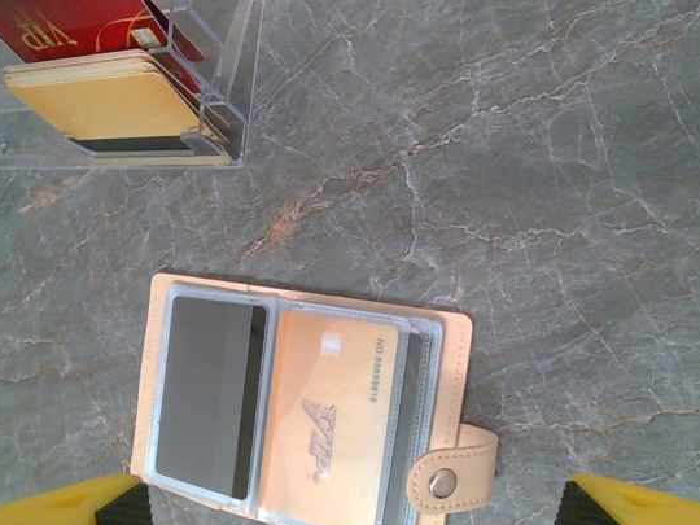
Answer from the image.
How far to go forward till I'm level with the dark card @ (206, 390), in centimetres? 12.4 centimetres in the pointing direction.
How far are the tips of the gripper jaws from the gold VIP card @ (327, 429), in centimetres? The gold VIP card @ (327, 429) is 11.4 centimetres away.
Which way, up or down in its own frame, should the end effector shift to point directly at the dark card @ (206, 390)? To aim directly at the dark card @ (206, 390), the end effector must shift, in its own frame, down.
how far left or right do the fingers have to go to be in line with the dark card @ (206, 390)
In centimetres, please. Something like 6.7 centimetres left.
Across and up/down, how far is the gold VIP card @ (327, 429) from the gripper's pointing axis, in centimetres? The in-plane displacement from the gripper axis to the gold VIP card @ (327, 429) amounts to 1.0 centimetres left and 6.3 centimetres down.
